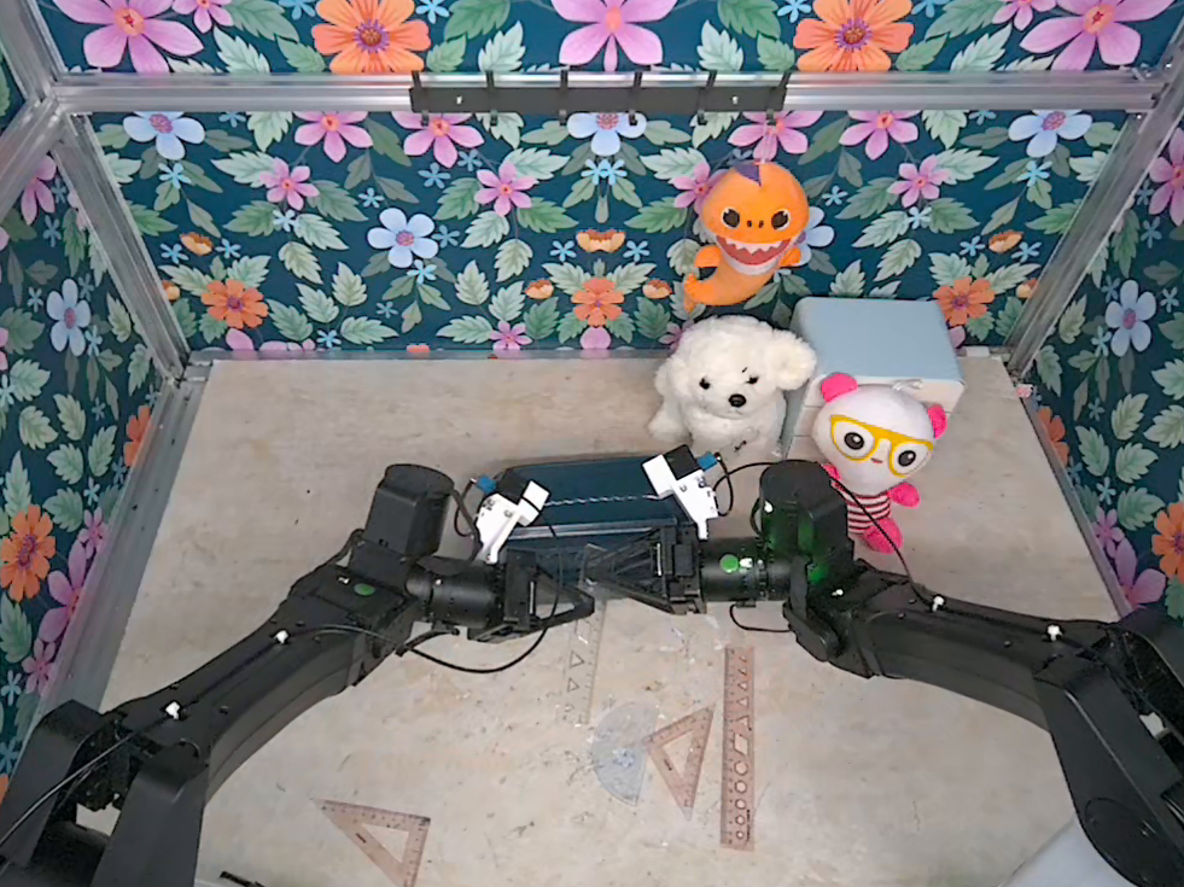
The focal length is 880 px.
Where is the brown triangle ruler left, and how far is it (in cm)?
(354, 820), 84.0 cm
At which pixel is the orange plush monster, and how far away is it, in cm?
(756, 215), 98.7 cm
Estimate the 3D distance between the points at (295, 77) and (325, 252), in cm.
23.4
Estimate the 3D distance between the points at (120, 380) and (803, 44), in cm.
92.3
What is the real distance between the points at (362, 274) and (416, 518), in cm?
57.1
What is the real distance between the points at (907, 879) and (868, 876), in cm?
3.4
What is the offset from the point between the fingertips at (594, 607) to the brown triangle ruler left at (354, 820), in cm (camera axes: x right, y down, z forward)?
-22.6, 21.1, 4.8
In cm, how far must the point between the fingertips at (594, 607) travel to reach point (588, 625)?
1.7
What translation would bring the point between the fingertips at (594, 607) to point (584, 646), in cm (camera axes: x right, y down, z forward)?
-0.9, 3.2, -1.2
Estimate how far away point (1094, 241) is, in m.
1.09
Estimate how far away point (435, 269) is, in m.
1.16
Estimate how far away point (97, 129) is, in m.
1.00
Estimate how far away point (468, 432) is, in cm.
114.6
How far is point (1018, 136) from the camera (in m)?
1.01
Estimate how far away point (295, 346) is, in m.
1.26
